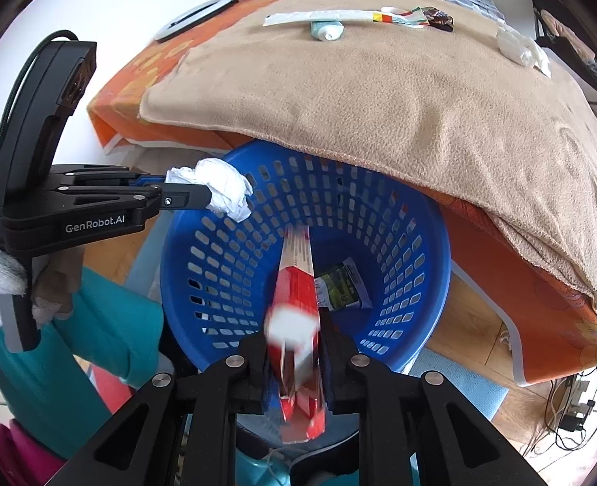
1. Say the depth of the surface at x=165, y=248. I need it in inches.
It's roughly 8.0 inches from the lens.
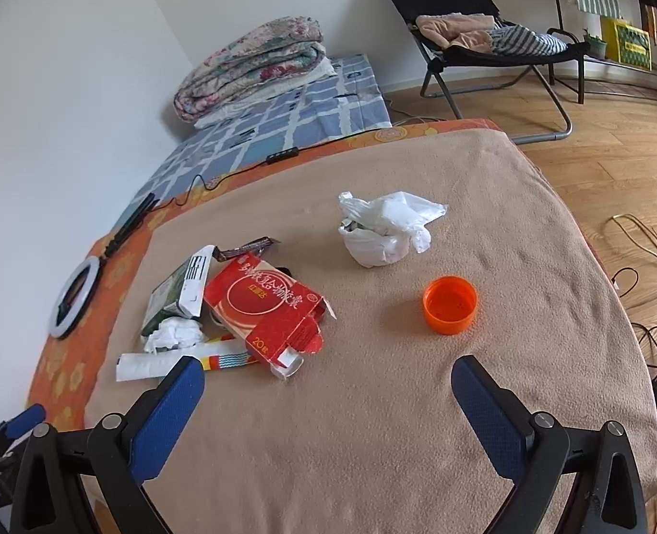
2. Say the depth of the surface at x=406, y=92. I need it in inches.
It's roughly 56.7 inches from the lens.
